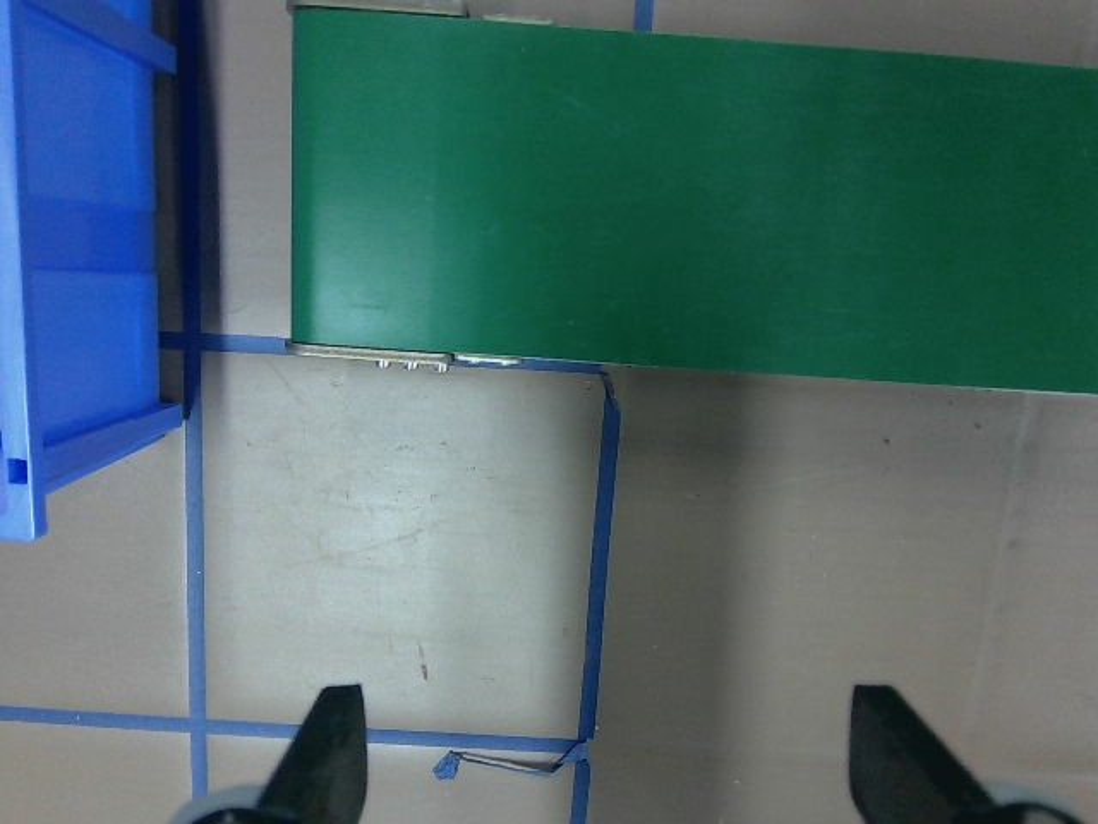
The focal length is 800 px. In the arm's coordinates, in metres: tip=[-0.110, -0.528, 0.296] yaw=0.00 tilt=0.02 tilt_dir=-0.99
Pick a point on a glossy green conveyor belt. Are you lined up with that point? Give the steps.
Glossy green conveyor belt: pixel (517, 189)
Going straight down, the gripper lands at: (571, 444)
Gap right in the image ≈ -0.026 m
Gap up in the image ≈ 0.134 m
Image right, in the arm's axes = (cos(yaw), sin(yaw)) = (cos(0.00), sin(0.00)) = (1.000, 0.000)
Image up, in the arm's axes = (-sin(yaw), cos(yaw)) = (0.000, 1.000)
Move = gap right × image right + gap up × image up = -0.026 × (1.000, 0.000) + 0.134 × (0.000, 1.000) = (-0.026, 0.134) m
Target = tip + move = (-0.110, -0.528) + (-0.026, 0.134) = (-0.136, -0.394) m
Length of the move = √((-0.026)² + 0.134²) = 0.136 m
Lined up (within 0.02 m)? 0.136 ≥ 0.02, so no
